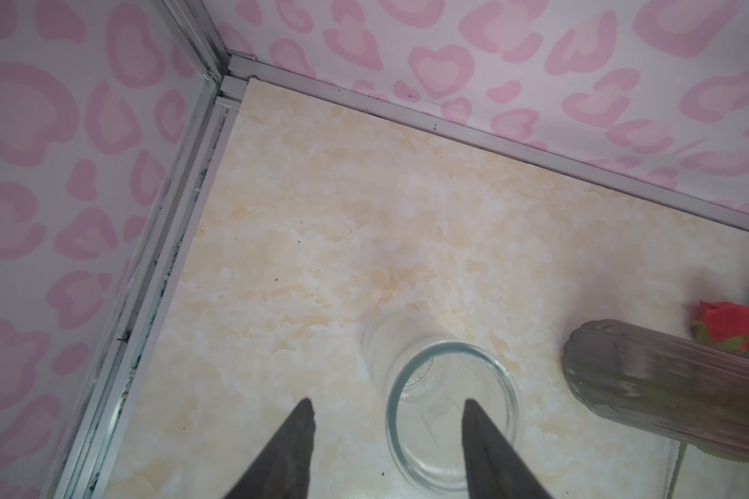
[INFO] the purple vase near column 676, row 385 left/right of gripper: Right
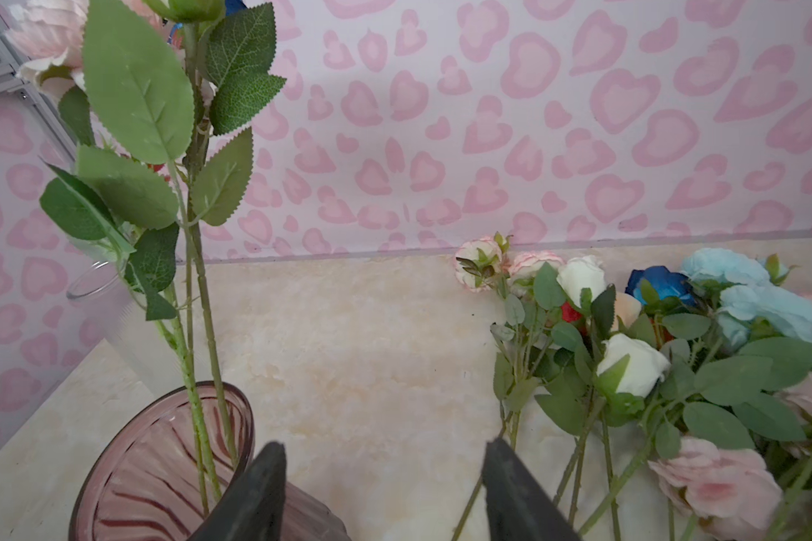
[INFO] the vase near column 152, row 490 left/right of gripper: Left
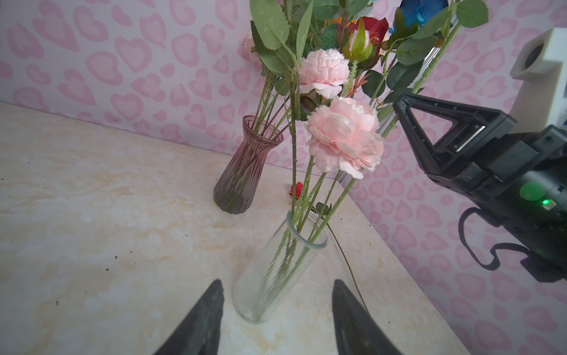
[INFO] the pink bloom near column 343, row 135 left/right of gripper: Right
